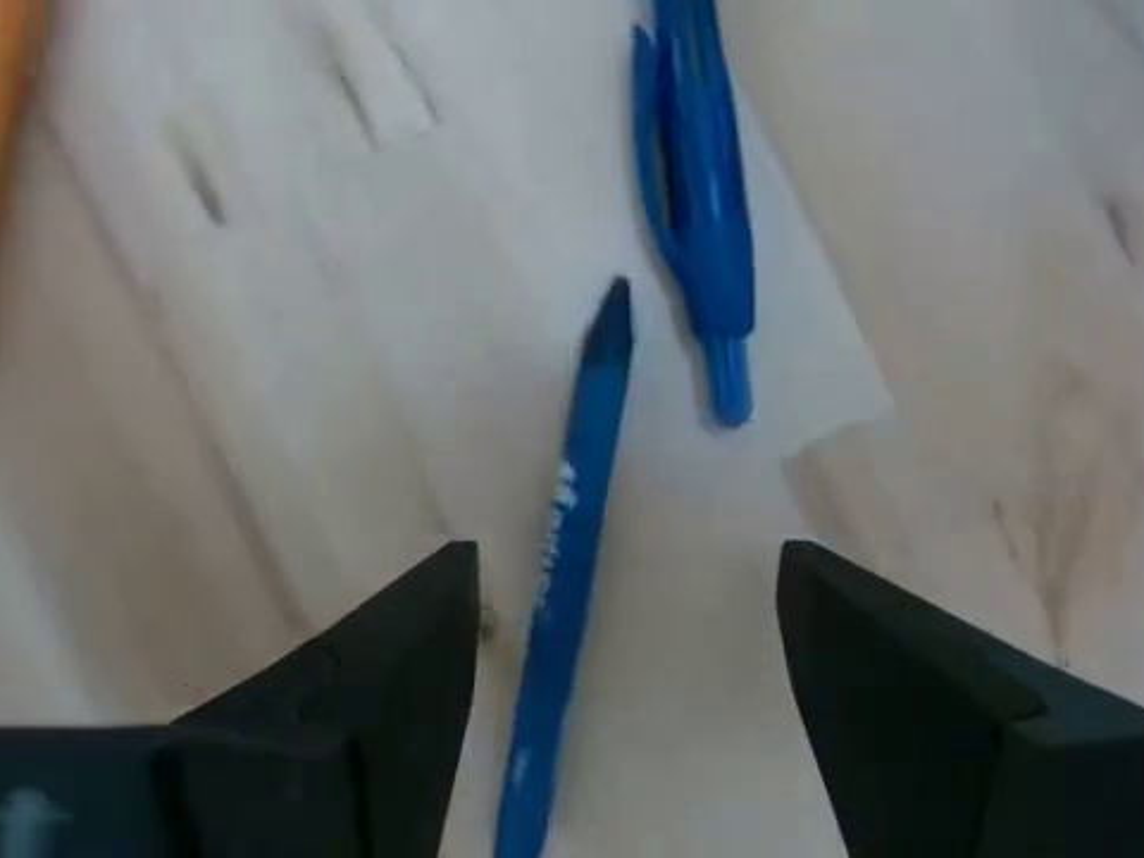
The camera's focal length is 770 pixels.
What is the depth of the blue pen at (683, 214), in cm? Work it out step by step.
Real span ~ 1.4 cm
Endpoints: (649, 219), (746, 206)
Apparent span = sqrt((746 - 649)**2 + (219 - 206)**2) = 98 px
Depth = focal length * real span / apparent span = 770 * 1.4 / 98 = 11.0 cm
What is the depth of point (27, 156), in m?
0.115
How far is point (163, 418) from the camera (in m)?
0.115
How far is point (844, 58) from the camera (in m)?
0.116
